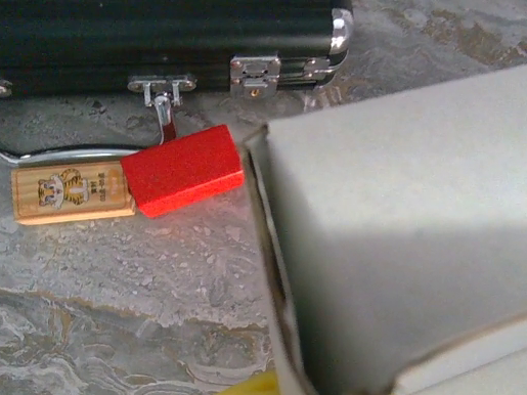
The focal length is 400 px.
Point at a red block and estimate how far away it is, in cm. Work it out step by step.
Pixel: (181, 172)
Edge pixels: (173, 140), (195, 202)
Size in the image = sqrt((195 - 173)**2 + (202 - 140)**2) = 66 px
Actual size ~ 3.6 cm
Distance = focal length * actual size / size in the image = 400 * 3.6 / 66 = 21.8 cm
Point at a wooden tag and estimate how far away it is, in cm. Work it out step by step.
Pixel: (83, 190)
Edge pixels: (71, 165), (75, 220)
Size in the image = sqrt((75 - 71)**2 + (220 - 165)**2) = 55 px
Actual size ~ 3.0 cm
Distance = focal length * actual size / size in the image = 400 * 3.0 / 55 = 21.8 cm
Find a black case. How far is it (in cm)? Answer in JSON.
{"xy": [256, 46], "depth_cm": 20.0}
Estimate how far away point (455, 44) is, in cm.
28.3
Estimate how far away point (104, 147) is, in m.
0.227
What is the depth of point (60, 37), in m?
0.181
